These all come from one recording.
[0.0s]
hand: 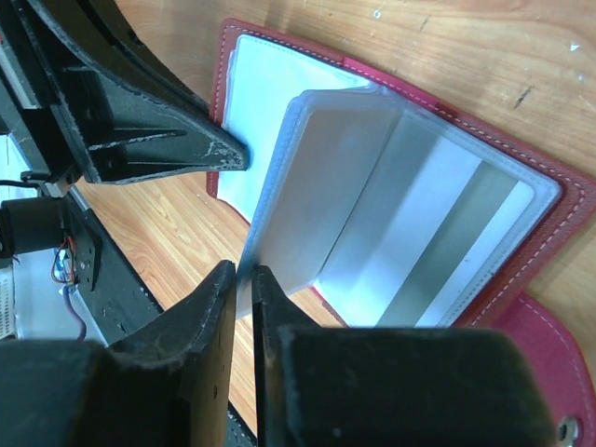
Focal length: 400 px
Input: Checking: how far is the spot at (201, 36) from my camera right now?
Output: 0.237 meters.
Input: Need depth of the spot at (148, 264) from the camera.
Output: 0.335 meters.
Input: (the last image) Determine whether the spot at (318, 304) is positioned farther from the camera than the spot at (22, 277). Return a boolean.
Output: False
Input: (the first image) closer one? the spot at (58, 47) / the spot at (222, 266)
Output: The spot at (222, 266).
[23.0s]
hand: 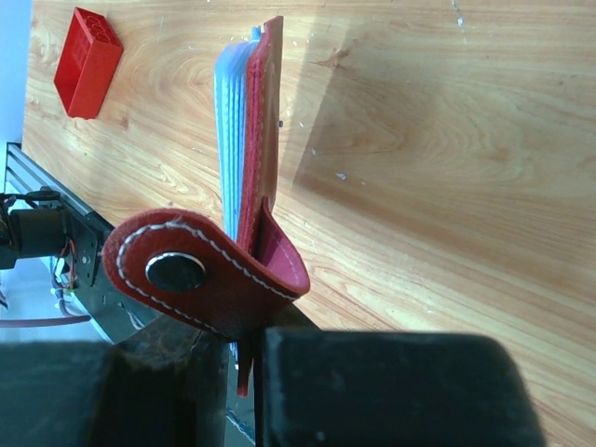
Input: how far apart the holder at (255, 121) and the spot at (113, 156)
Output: 0.376 meters.
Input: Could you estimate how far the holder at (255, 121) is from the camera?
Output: 0.111 meters.
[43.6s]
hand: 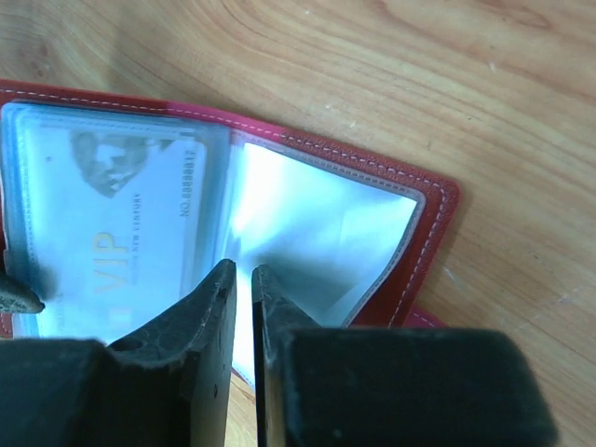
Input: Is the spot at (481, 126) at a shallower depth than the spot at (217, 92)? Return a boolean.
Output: True
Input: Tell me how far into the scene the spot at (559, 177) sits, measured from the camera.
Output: 0.111 meters.
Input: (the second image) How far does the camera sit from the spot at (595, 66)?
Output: 0.172 meters.
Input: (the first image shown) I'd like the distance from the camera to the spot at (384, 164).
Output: 0.164 meters.
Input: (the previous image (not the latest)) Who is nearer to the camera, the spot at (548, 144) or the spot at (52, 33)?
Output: The spot at (548, 144).
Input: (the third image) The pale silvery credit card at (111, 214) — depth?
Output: 0.130 meters.
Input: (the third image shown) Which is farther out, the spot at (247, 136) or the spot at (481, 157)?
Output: The spot at (247, 136).
